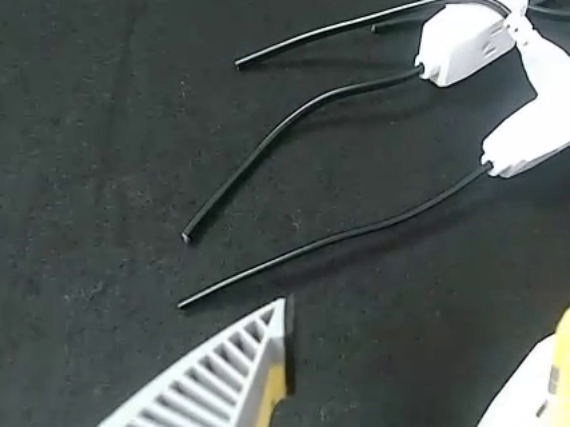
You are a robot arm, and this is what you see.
(1) How far away from the viewer does the white socket block @ x=459, y=40 sit? A rough figure will do.
Solution: 25 centimetres
(2) I need to know which of point x=178, y=111 and point x=63, y=384 is farther from the camera.
Solution: point x=178, y=111
(3) Distance of point x=550, y=208 from the lens? A rough figure will do.
Solution: 23 centimetres
(4) If I'm looking through this camera, how far away is point x=11, y=240? A rough figure will do.
Solution: 24 centimetres
(5) Would you say point x=90, y=415 sits under 8.2 centimetres away from the camera? Return a boolean.
Solution: false
(6) Point x=363, y=123 and point x=297, y=283: which is further from the camera?
Solution: point x=363, y=123
(7) Quick check: how far is the white socket block @ x=459, y=40 from point x=297, y=283? A rough figure will do.
Solution: 12 centimetres
